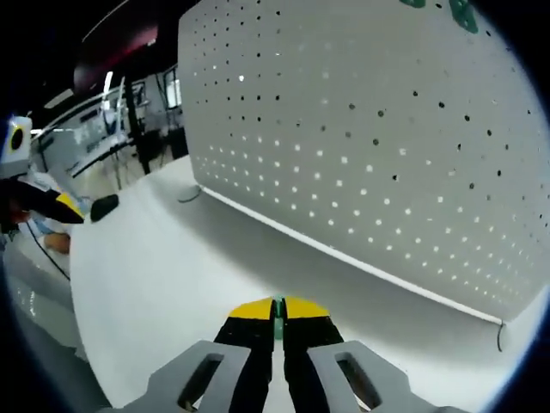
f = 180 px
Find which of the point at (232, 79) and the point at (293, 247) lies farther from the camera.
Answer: The point at (293, 247).
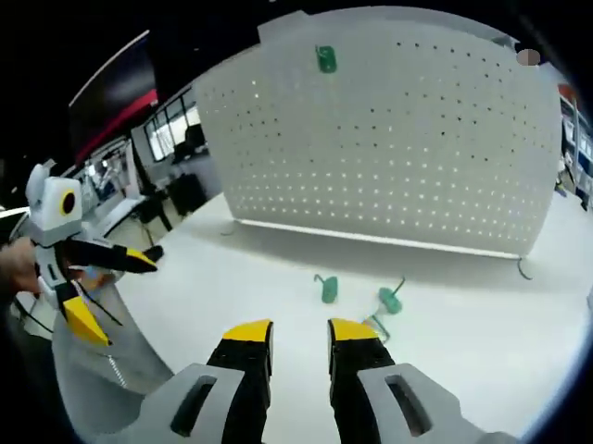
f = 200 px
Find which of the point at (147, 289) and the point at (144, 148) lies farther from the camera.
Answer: The point at (144, 148).
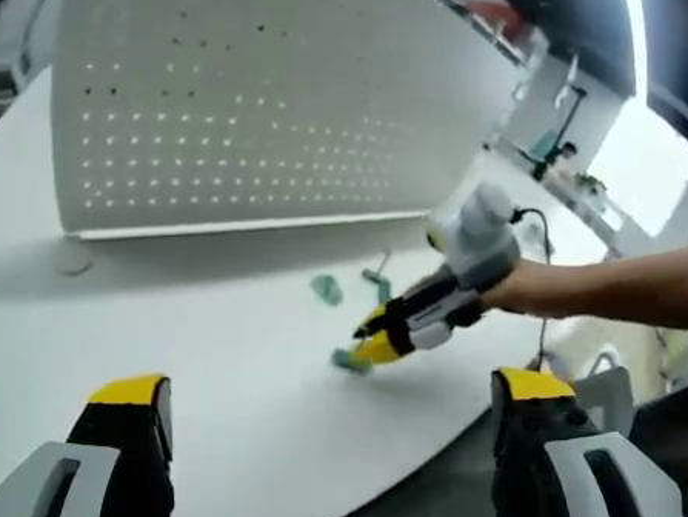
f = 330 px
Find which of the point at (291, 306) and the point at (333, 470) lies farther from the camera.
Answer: The point at (291, 306).
